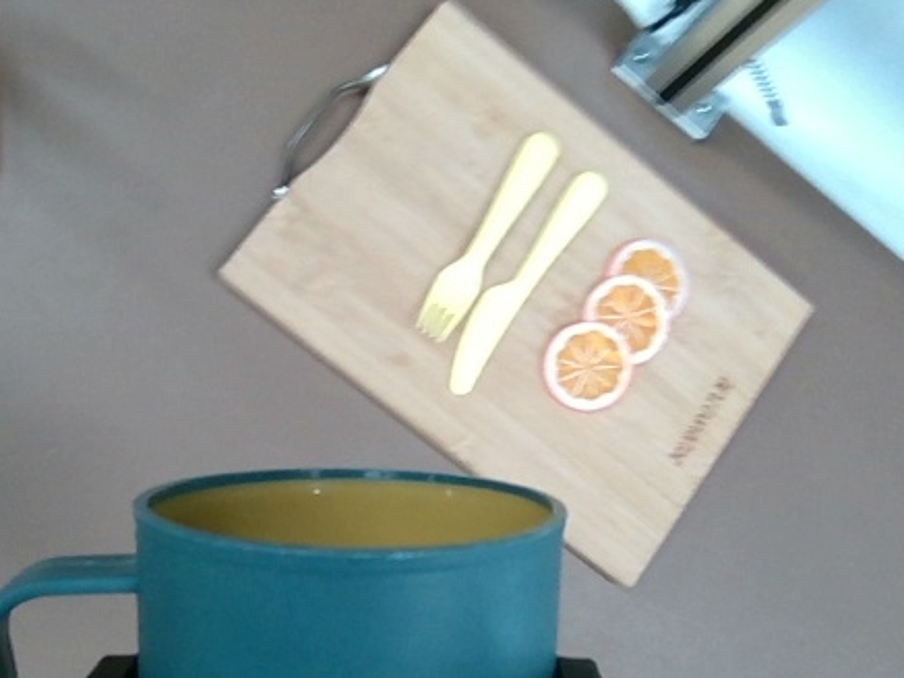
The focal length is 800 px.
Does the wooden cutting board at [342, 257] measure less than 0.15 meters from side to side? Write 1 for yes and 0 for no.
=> 0
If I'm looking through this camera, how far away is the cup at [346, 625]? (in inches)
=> 4.4 inches
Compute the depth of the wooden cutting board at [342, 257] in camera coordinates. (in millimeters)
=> 497 millimeters
